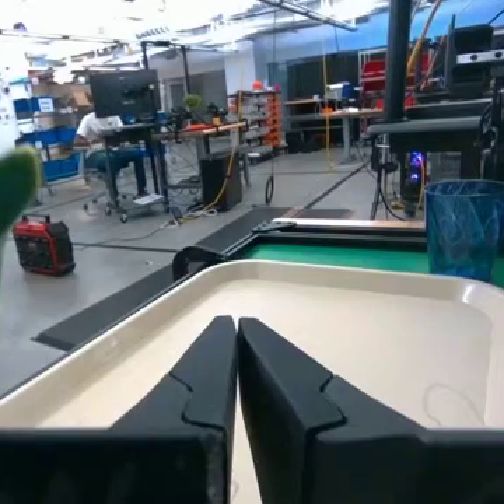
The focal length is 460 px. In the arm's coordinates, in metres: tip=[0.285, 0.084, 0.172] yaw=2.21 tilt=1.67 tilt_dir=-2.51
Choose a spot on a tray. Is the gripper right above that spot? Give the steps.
Tray: at (374, 315)
Where the gripper would land: below the picture
Error right in the picture: about 0.168 m
Error up in the picture: about 0.350 m
Picture right, in the arm's axes = (cos(yaw), sin(yaw)) = (cos(2.21), sin(2.21)) = (-0.597, 0.803)
Picture up, in the arm's axes = (-sin(yaw), cos(yaw)) = (-0.803, -0.597)
Move = error right * picture right + error up * picture up = 0.168 * (-0.597, 0.803) + 0.350 * (-0.803, -0.597) = (-0.381, -0.074) m
Goal = tip + move = (0.285, 0.084) + (-0.381, -0.074) = (-0.096, 0.010) m
Distance to move = sqrt((-0.381)^2 + (-0.074)^2) = 0.388 m
Lined up (within 0.02 m)? 0.388 >= 0.02, so no
